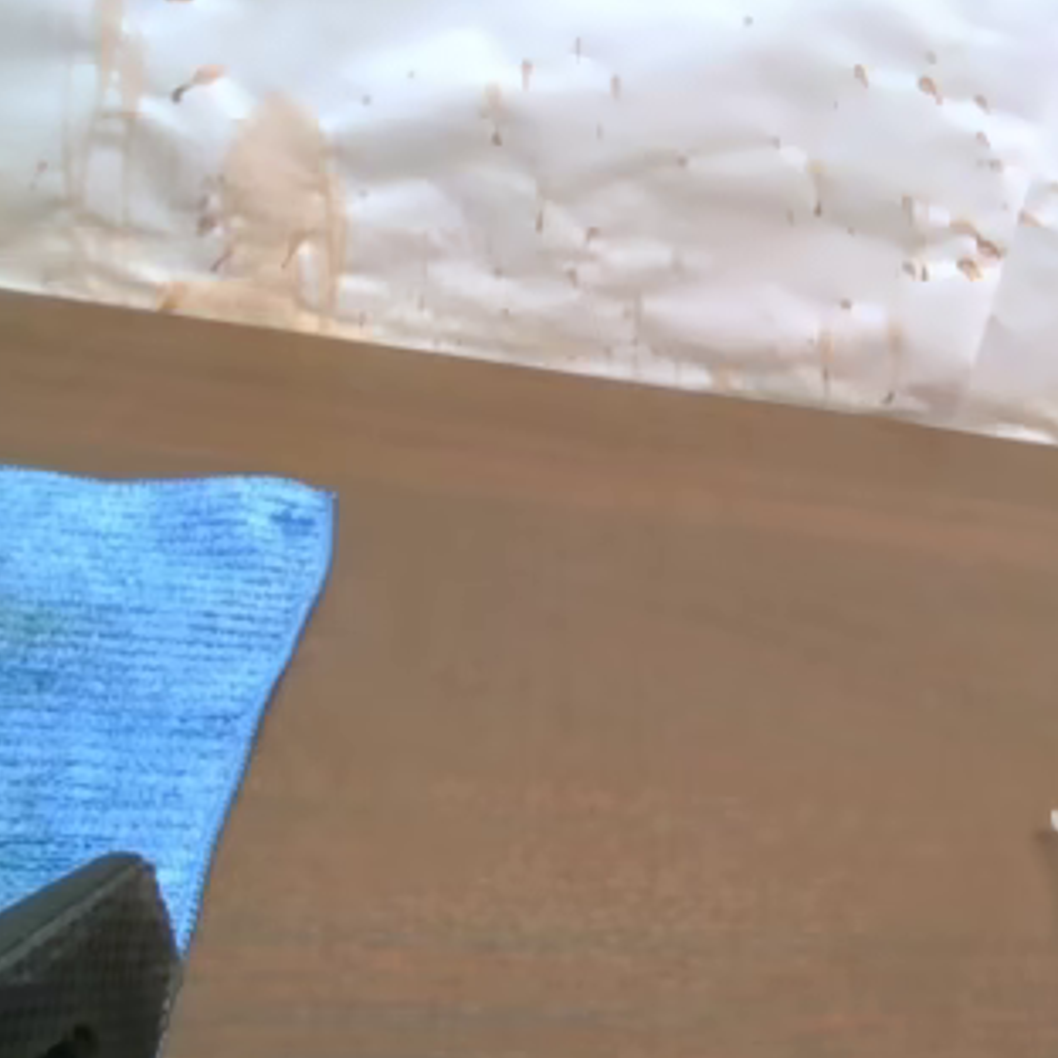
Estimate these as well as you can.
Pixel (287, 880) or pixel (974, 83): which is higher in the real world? The one that's higher is pixel (974, 83).
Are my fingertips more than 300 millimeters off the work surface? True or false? False
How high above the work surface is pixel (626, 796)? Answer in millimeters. Measured up from the work surface, pixel (626, 796) is at 0 millimeters.
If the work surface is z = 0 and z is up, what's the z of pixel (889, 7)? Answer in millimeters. Measured up from the work surface, pixel (889, 7) is at 212 millimeters.
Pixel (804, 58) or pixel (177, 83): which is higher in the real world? The one that's higher is pixel (804, 58).
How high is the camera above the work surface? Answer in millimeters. The lens's height over the work surface is 246 millimeters.
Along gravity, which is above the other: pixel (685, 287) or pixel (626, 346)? Of pixel (685, 287) and pixel (626, 346), pixel (685, 287) is higher.
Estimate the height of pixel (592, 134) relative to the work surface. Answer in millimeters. Pixel (592, 134) is 125 millimeters above the work surface.
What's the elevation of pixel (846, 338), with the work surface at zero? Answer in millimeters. Measured up from the work surface, pixel (846, 338) is at 42 millimeters.
